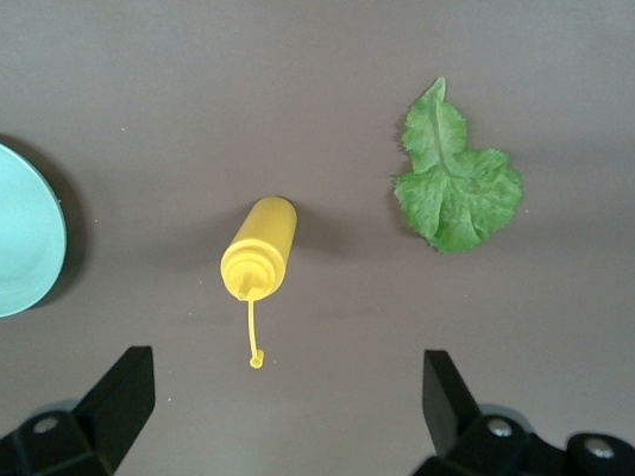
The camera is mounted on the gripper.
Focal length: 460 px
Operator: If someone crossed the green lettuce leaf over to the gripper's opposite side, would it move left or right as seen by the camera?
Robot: left
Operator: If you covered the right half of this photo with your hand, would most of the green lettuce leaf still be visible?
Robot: no
